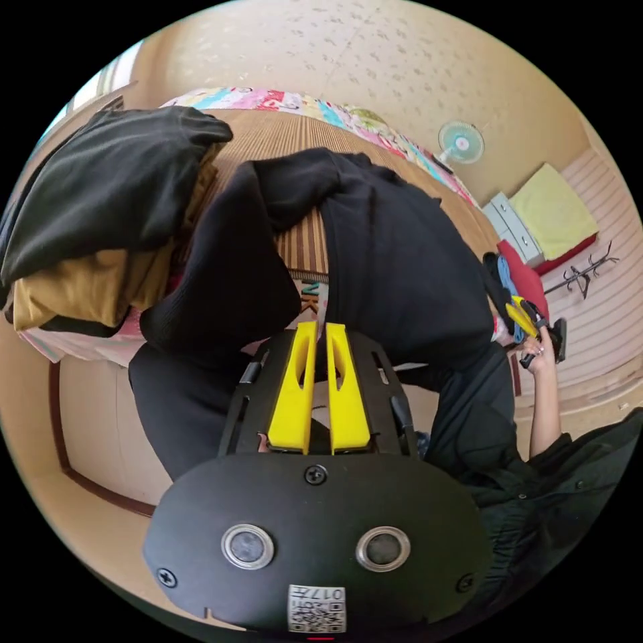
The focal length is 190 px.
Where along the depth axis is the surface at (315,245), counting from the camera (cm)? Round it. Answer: about 26 cm
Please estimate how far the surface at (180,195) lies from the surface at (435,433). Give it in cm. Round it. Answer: about 60 cm
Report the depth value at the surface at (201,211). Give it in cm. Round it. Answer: about 21 cm
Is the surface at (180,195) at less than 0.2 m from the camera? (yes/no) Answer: yes
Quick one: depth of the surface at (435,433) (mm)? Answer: about 380 mm
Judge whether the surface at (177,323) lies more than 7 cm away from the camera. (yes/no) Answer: yes
